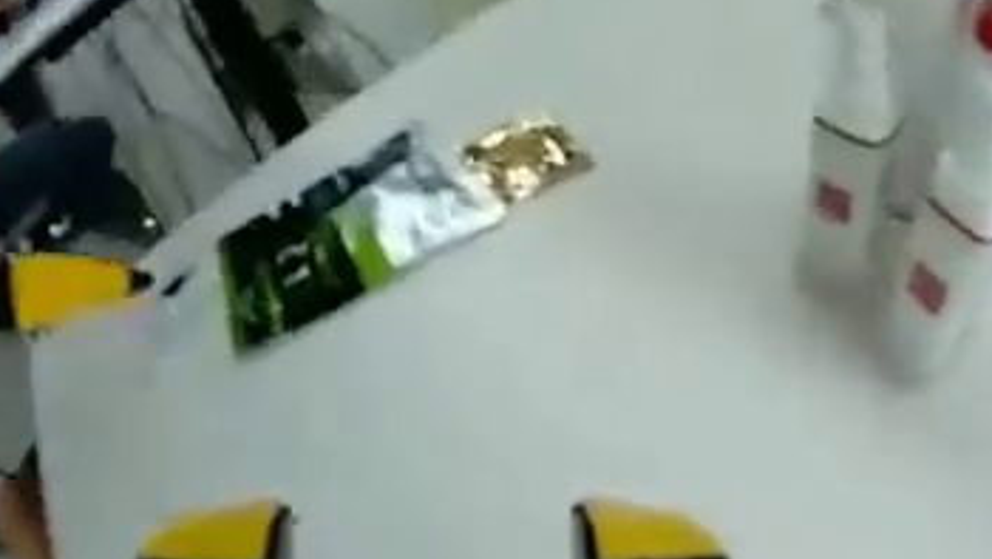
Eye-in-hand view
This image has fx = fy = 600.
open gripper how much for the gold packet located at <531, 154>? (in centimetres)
About 5.5 cm.

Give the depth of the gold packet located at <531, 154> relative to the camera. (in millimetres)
About 332 mm.

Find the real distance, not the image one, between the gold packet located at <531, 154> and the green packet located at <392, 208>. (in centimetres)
About 8.5 cm.

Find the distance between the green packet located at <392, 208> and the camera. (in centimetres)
About 34.1 cm.

